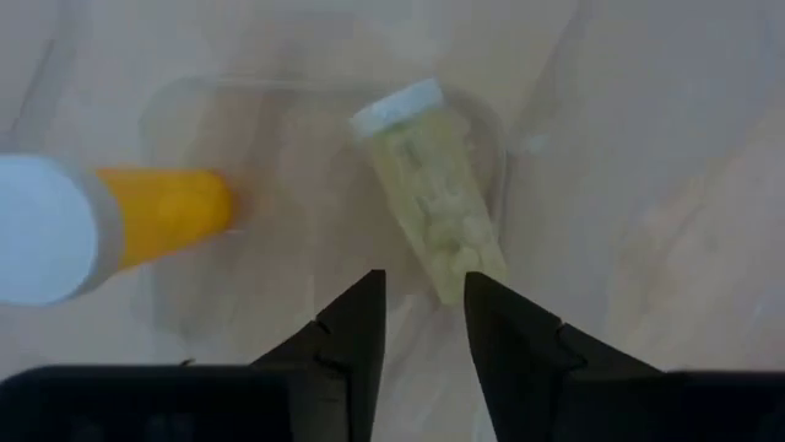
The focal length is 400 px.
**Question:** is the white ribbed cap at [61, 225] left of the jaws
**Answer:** Yep

